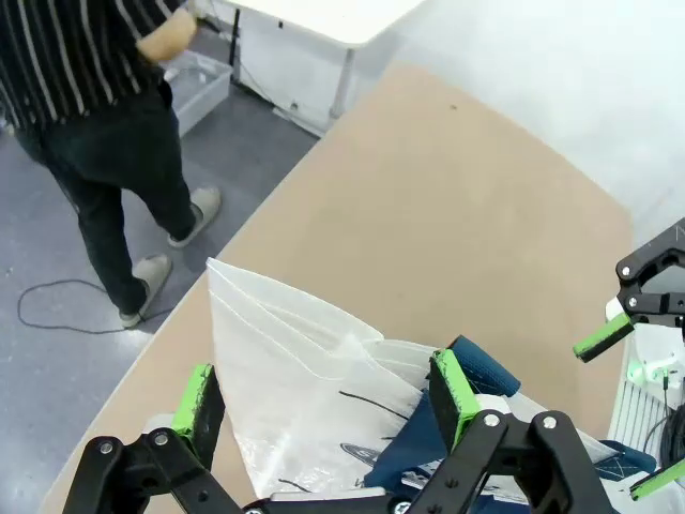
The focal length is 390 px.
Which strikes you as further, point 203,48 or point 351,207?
point 203,48

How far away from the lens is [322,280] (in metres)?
0.46

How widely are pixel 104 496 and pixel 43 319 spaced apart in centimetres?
155.3

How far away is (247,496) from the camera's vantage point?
1.089 feet

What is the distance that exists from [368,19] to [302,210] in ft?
2.02

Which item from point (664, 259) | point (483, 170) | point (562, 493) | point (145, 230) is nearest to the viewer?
point (562, 493)

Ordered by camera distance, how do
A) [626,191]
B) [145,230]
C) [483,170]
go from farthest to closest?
[145,230] → [626,191] → [483,170]

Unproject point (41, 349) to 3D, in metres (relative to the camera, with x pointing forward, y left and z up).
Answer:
(1.115, 1.125, -0.326)

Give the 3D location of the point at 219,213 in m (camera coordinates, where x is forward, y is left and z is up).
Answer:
(1.533, 0.500, 0.200)

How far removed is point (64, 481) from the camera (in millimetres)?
285

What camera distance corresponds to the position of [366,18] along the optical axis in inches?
31.98

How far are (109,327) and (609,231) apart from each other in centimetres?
152.4

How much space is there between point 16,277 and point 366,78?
169.5cm

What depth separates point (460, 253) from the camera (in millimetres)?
525

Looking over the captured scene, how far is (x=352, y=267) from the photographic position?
0.48 meters

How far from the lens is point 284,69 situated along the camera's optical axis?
1.68 metres

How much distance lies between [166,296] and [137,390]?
1.07 metres

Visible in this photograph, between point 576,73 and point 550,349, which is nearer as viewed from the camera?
point 550,349

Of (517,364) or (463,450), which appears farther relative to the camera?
(517,364)

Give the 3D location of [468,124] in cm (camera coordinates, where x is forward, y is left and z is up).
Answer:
(67.1, -23.7, 25.8)

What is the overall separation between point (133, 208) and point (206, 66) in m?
0.82

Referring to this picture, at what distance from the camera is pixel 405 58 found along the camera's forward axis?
1.32 m

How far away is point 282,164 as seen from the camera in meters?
1.71
